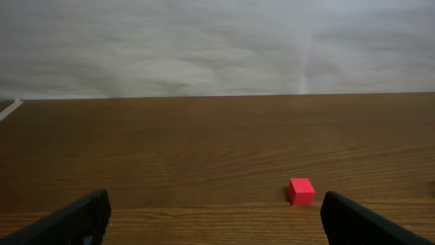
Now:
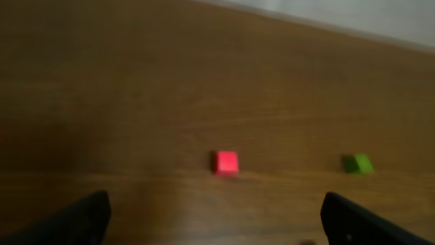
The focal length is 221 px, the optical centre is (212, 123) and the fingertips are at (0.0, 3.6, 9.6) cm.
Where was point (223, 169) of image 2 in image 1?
[299, 192]
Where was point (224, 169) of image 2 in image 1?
[300, 192]
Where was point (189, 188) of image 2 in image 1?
[269, 217]
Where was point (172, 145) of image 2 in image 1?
[247, 185]
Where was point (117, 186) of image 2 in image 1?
[204, 217]
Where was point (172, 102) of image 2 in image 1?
[240, 156]
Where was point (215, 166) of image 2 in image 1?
[291, 195]
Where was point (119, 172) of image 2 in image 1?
[205, 206]
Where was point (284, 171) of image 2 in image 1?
[365, 198]
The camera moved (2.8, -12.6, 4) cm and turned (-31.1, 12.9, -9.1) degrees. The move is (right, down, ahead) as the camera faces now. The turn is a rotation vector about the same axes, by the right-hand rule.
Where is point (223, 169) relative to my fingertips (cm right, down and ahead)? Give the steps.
Same point in image 1: (299, 192)
Lens distortion: small
Without the rotation = (299, 192) rotated by (31.1, -12.9, 9.1) degrees = (241, 77)
Parallax in y = 77 - 169 = -92 px
Pixels from centre = 77 - 123 = -46 px
Depth = (focal length · move down - pixels from centre · move ahead) / parallax = (221 · (-12.6) - (-46) · 4) / (-92) = (-2784.6 - (-184)) / (-92) = -2600.6 / (-92) = 28.3 cm
Right of the camera = (x - centre x) · depth / focal length = (223 - 212) · 28.3 / 221 = 1.4 cm
Down from the camera = (y - centre y) · depth / focal length = (169 - 123) · 28.3 / 221 = 5.9 cm
From the fingertips = (right, down, depth) - fingertips = (1.4, 5.9, 28.3) - (0.0, 3.6, 9.6) = (1.4, 2.3, 18.7) cm
Would closing now pinch that exact spot? no
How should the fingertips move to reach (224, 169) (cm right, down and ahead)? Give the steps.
Same point in image 1: (300, 192)
Lens distortion: small
Without the rotation = (300, 192) rotated by (31.1, -12.9, 9.1) degrees = (242, 77)
Parallax in y = 77 - 169 = -92 px
Pixels from centre = 77 - 123 = -46 px
Depth = (focal length · move down - pixels from centre · move ahead) / parallax = (221 · (-12.6) - (-46) · 4) / (-92) = (-2784.6 - (-184)) / (-92) = -2600.6 / (-92) = 28.3 cm
Right of the camera = (x - centre x) · depth / focal length = (224 - 212) · 28.3 / 221 = 1.5 cm
Down from the camera = (y - centre y) · depth / focal length = (169 - 123) · 28.3 / 221 = 5.9 cm
From the fingertips = (right, down, depth) - fingertips = (1.5, 5.9, 28.3) - (0.0, 3.6, 9.6) = (1.5, 2.3, 18.7) cm
Would closing now pinch that exact spot? no
